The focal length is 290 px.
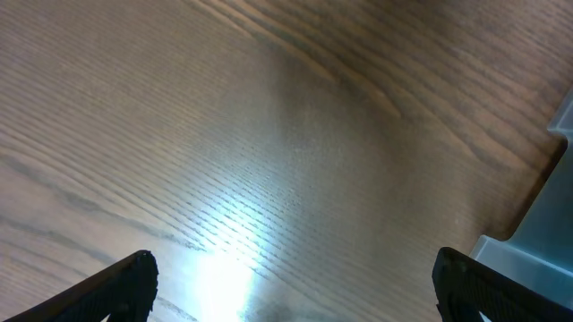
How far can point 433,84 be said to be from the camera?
24.2 cm

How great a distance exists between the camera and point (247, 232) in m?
0.261

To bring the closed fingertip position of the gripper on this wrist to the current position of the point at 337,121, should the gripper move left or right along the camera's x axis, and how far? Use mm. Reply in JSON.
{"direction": "right", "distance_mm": 42}

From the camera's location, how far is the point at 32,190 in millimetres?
262

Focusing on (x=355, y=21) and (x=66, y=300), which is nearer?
(x=66, y=300)

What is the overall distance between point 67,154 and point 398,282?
1.049 ft

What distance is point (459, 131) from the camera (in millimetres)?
246

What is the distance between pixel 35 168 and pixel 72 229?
63 millimetres

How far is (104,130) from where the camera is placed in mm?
254

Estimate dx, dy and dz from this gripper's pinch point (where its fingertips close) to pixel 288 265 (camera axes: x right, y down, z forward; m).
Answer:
(0.001, 0.060, 0.168)

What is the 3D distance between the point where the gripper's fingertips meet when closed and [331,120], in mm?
171

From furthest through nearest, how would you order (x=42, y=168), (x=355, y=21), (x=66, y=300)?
(x=42, y=168) > (x=355, y=21) > (x=66, y=300)

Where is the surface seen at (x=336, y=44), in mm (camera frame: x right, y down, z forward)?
(39, -97, 240)

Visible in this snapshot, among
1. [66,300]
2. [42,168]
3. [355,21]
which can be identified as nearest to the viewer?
[66,300]

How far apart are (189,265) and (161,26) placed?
211 mm

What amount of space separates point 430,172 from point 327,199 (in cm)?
9.2

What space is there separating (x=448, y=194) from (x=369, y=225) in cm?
7.4

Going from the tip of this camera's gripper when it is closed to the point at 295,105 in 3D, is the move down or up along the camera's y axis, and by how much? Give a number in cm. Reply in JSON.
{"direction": "up", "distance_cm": 8.1}

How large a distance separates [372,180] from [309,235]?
0.244ft

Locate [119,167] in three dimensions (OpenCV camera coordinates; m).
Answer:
(-0.150, 0.005, 0.257)

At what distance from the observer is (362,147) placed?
0.819 feet

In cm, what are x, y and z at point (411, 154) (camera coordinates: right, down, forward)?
(10.6, -0.7, 24.9)

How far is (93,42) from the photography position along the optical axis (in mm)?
245

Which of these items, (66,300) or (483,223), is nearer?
(66,300)

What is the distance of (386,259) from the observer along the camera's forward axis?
26.1 cm

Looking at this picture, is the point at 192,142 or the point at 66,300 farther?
the point at 192,142

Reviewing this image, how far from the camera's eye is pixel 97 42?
9.64 inches
